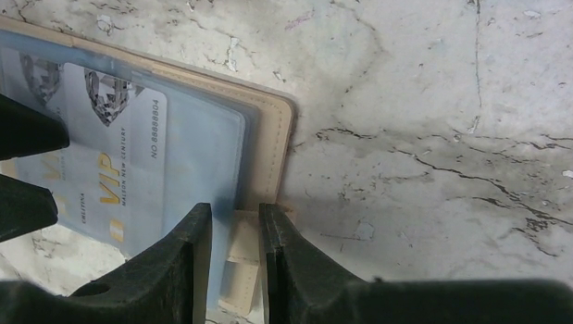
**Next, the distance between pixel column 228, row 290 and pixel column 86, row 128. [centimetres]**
I get 9.7 centimetres.

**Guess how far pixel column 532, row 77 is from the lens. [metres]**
Estimated at 0.112 metres.

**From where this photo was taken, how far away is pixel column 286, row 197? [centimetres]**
Maybe 15.6 centimetres.

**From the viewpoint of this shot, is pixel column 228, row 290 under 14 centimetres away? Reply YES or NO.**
NO

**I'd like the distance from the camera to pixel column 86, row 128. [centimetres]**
About 16.8 centimetres.

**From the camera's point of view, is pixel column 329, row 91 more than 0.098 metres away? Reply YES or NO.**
YES

